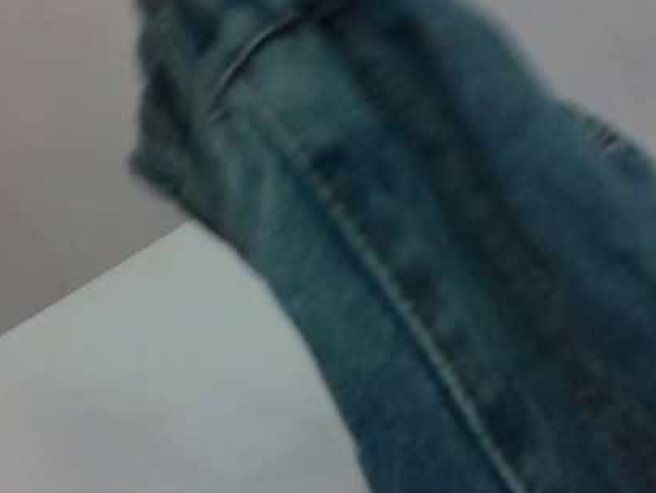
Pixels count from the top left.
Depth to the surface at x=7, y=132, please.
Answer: 891 millimeters
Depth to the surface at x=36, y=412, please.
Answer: 563 millimeters
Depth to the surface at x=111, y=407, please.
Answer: 539 millimeters
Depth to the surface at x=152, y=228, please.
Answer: 835 millimeters
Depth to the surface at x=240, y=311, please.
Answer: 590 millimeters
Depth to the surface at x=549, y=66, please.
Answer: 448 millimeters
